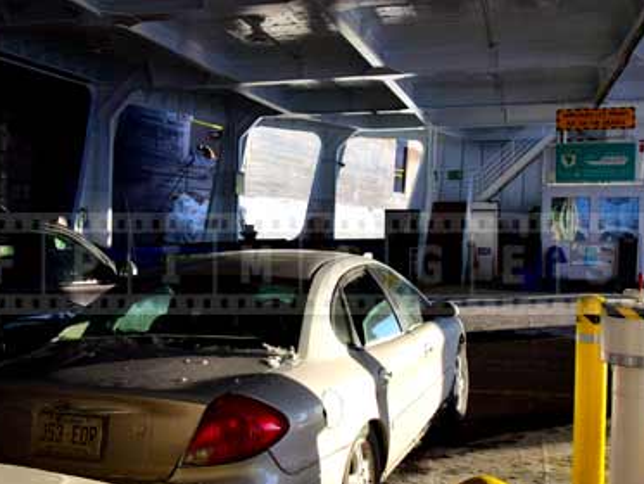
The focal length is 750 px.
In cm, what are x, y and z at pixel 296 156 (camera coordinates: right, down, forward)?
(-104, -340, 2997)

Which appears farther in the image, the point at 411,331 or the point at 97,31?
the point at 97,31

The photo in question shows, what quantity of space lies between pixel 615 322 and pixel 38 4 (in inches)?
447

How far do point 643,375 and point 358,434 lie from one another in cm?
139

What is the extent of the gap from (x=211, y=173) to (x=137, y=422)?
65.9 ft

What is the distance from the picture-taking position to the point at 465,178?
26.7m

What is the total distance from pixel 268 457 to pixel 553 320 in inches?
437

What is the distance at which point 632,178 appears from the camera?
19110 millimetres

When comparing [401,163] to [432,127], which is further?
[401,163]

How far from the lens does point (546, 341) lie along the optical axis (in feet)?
35.5

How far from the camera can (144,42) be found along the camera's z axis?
1477 cm

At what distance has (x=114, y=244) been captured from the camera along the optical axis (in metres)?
18.0

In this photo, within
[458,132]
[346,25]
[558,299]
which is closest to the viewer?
[346,25]

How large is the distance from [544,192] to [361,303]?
16334mm

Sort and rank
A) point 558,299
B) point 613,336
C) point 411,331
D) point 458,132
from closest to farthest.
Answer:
point 613,336
point 411,331
point 558,299
point 458,132

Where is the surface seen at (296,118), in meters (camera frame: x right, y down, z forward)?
(-0.84, -3.98, 24.33)

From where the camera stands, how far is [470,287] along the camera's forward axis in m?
20.1

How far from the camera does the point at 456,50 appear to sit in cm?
1558

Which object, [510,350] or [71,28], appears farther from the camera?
[71,28]

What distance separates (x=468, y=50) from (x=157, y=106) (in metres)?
8.51

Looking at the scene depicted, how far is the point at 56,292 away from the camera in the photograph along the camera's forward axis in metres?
6.38

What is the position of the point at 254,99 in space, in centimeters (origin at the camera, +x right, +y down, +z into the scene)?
(-180, -378, 2002)

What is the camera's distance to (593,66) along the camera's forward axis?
51.8 feet
